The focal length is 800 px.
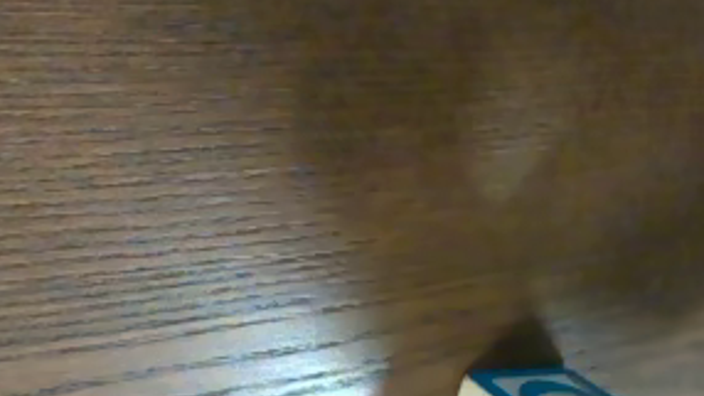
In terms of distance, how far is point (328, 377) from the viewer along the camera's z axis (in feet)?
0.49

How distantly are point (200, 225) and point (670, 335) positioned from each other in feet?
0.41

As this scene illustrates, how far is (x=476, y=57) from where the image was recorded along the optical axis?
0.14 m

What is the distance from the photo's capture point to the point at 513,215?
0.527 ft

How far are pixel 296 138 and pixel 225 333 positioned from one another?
3.6 cm

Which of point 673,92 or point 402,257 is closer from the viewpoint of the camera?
point 402,257

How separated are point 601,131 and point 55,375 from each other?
112mm

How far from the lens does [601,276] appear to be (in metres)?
0.18

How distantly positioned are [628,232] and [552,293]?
0.02 metres

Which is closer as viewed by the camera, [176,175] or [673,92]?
[176,175]

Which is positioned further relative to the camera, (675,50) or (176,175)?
(675,50)

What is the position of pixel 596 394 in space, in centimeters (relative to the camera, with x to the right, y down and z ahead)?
(5.0, 4.1, 16.9)

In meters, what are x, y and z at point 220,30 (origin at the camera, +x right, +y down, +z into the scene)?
(-0.020, -0.025, 0.121)

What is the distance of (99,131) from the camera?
11.6 centimetres

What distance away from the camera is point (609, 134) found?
0.17m

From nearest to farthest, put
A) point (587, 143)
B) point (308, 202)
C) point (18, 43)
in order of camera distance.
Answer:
point (18, 43) → point (308, 202) → point (587, 143)

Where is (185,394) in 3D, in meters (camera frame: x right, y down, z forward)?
(-0.029, 0.035, 0.136)

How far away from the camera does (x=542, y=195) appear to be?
16.3 centimetres

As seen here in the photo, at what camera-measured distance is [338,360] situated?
151 mm

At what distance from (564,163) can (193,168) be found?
7.6 cm

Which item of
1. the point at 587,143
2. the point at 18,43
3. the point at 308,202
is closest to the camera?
the point at 18,43

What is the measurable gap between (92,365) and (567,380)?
3.93 inches

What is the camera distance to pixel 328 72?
132 millimetres
